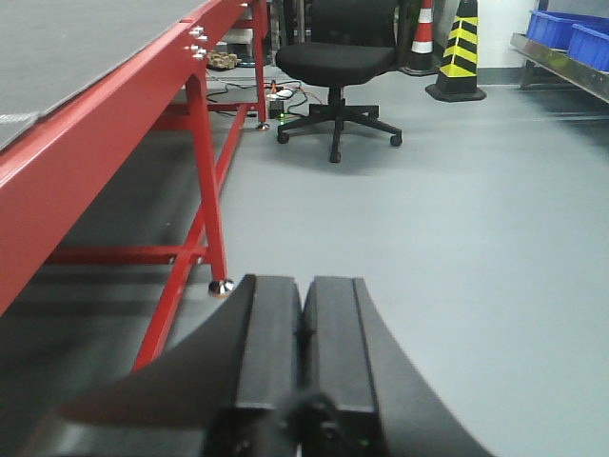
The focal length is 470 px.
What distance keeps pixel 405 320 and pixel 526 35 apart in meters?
2.176

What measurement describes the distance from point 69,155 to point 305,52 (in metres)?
1.850

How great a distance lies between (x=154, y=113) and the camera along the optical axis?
786 millimetres

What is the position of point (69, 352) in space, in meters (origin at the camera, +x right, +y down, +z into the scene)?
(-0.595, 0.387, 1.263)

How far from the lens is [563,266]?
5.036 feet

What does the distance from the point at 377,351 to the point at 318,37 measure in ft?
8.137

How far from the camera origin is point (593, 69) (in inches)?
85.34

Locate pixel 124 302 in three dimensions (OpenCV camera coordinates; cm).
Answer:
(-51.0, 28.6, 142.7)

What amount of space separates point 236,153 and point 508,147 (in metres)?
1.331

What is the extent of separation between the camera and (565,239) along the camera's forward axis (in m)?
1.655

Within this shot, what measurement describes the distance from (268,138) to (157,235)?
954 mm

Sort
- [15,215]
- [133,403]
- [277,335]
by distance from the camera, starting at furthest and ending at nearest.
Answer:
[15,215], [277,335], [133,403]

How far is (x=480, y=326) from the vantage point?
4.313 ft

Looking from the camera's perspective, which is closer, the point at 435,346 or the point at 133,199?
the point at 435,346

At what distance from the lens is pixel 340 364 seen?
0.294 ft

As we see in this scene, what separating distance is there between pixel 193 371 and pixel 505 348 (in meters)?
1.343

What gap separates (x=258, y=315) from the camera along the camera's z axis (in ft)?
0.343

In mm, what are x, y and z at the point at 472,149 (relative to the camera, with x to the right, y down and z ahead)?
(870, -281, 2292)

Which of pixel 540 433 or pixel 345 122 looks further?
pixel 345 122

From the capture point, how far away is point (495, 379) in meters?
1.166

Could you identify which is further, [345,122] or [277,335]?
[345,122]

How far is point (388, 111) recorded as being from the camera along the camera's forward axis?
2.756m

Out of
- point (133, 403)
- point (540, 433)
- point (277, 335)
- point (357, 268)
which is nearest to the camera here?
point (133, 403)
